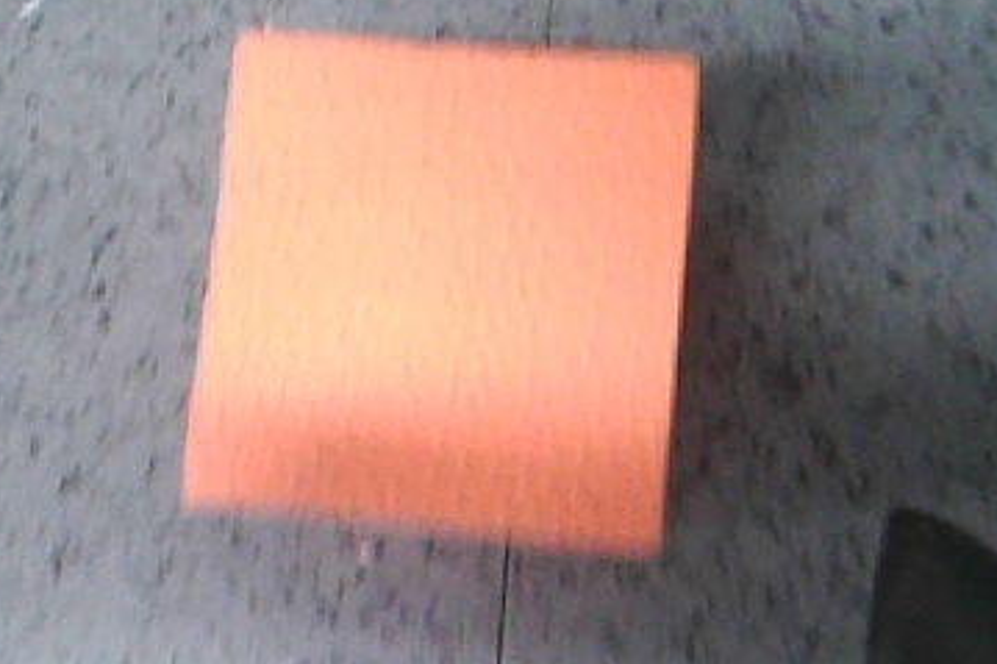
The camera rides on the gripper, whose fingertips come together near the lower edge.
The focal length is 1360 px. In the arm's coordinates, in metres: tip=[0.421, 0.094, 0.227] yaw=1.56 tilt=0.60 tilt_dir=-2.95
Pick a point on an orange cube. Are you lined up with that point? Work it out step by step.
Orange cube: pixel (448, 287)
Where the gripper would land if lowered vertically: (514, 602)
Error right in the picture ≈ -0.002 m
Error up in the picture ≈ 0.040 m
Picture right, in the arm's axes = (cos(yaw), sin(yaw)) = (cos(1.56), sin(1.56)) = (0.011, 1.000)
Picture up, in the arm's axes = (-sin(yaw), cos(yaw)) = (-1.000, 0.011)
Move = error right × picture right + error up × picture up = -0.002 × (0.011, 1.000) + 0.040 × (-1.000, 0.011) = (-0.040, -0.002) m
New position = tip + move = (0.421, 0.094) + (-0.040, -0.002) = (0.381, 0.092) m
Length of the move = √((-0.040)² + (-0.002)²) = 0.040 m
Lined up (within 0.02 m)? 0.040 ≥ 0.02, so no
